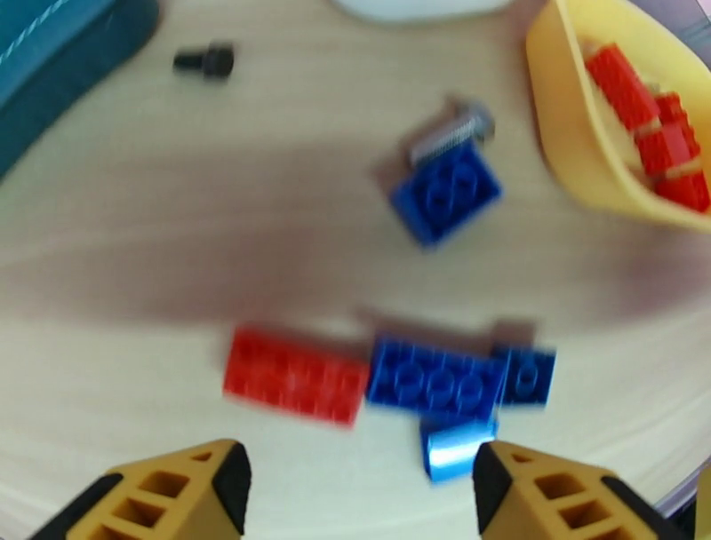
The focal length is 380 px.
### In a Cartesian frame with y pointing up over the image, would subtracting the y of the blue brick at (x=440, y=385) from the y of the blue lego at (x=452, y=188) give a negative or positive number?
positive

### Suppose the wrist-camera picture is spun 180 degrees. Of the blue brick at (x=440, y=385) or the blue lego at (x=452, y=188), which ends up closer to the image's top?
the blue brick

